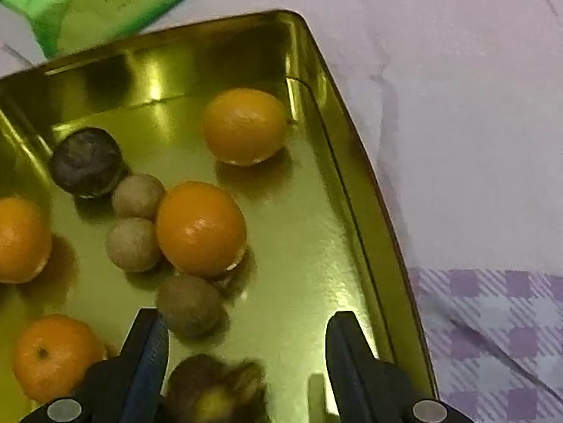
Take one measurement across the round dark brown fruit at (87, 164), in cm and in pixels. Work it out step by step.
Actual span ~ 3.6 cm
Opposite edges: (62, 190), (113, 139)
Apparent span = sqrt((113 - 62)**2 + (190 - 139)**2) = 72 px
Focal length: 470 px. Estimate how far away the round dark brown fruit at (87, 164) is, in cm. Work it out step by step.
Distance = focal length * actual span / apparent span = 470 * 3.6 / 72 = 23.5 cm
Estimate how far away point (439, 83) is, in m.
0.25
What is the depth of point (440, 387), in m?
0.16
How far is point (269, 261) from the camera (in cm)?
20.1
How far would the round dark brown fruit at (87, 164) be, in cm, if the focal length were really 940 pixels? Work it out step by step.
Distance = focal length * actual span / apparent span = 940 * 3.6 / 72 = 47.0 cm
